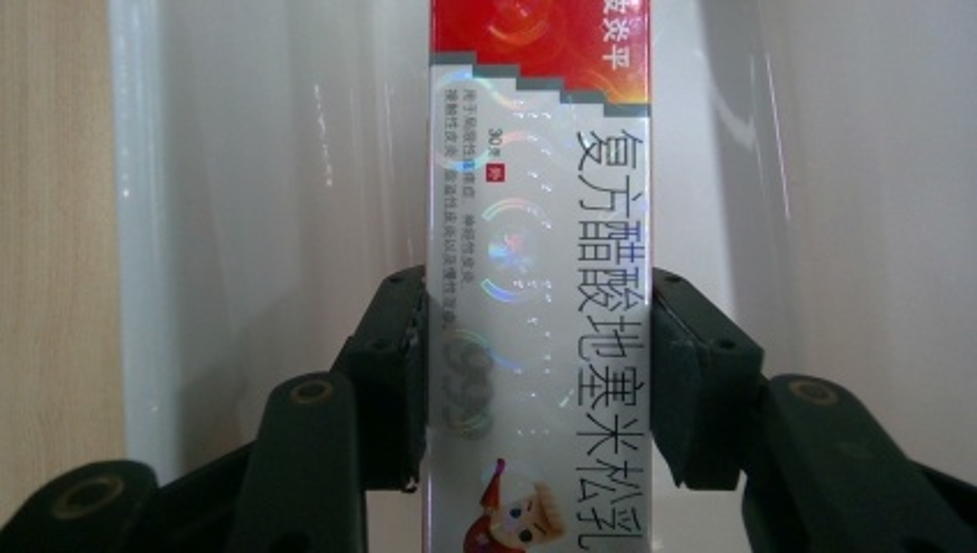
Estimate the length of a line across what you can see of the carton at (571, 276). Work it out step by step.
True size ≈ 3.9 cm
Edges: (427, 276), (650, 276)
Apparent size = 650 − 427 = 223 px
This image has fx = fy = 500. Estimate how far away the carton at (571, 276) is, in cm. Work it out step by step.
Distance from the camera = focal length × true size / apparent size = 500 × 3.9 / 223 = 8.7 cm
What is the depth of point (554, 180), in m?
0.089
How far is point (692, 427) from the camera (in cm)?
7.3
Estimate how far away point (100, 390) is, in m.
0.186
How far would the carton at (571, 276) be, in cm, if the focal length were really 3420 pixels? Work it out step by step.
Distance from the camera = focal length × true size / apparent size = 3420 × 3.9 / 223 = 59.8 cm
